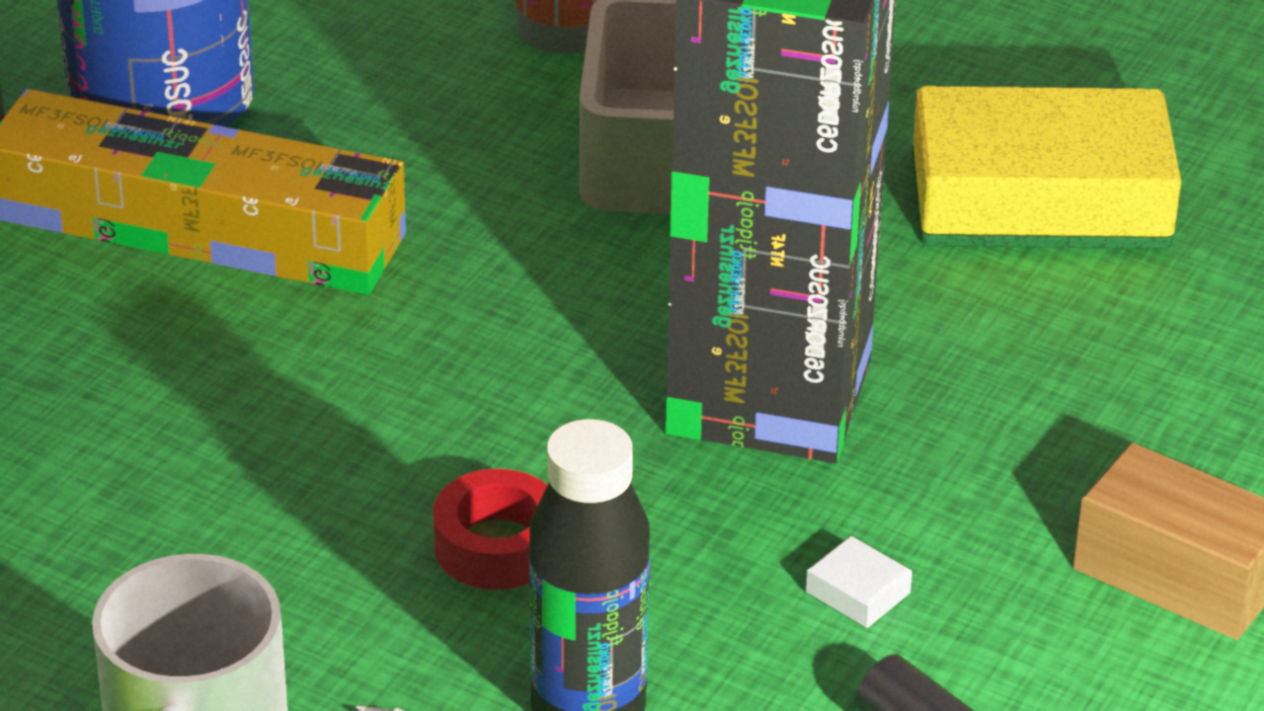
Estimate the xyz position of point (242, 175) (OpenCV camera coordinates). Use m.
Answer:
(-0.168, -0.078, 1.536)

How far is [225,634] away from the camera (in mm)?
1301

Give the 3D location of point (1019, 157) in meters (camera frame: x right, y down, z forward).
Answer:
(0.169, -0.087, 1.558)

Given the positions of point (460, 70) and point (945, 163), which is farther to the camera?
point (460, 70)

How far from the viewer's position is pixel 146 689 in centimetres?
123.6

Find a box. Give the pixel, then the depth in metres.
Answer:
(200, 191), 1.529 metres

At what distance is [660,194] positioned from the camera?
157.9 cm

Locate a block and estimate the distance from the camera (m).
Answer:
(858, 582), 1.380 m

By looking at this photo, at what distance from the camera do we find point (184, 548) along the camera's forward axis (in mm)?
1411

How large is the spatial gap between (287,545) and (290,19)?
373mm

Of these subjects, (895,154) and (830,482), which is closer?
(830,482)

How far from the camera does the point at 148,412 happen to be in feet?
4.841

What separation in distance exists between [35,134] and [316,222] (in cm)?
13.8

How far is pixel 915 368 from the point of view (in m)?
1.503

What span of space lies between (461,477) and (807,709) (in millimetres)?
174

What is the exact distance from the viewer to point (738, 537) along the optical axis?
1420 millimetres

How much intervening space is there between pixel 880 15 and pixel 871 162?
7.1 centimetres

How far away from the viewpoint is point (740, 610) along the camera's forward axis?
54.62 inches

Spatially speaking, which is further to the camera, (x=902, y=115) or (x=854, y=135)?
(x=902, y=115)
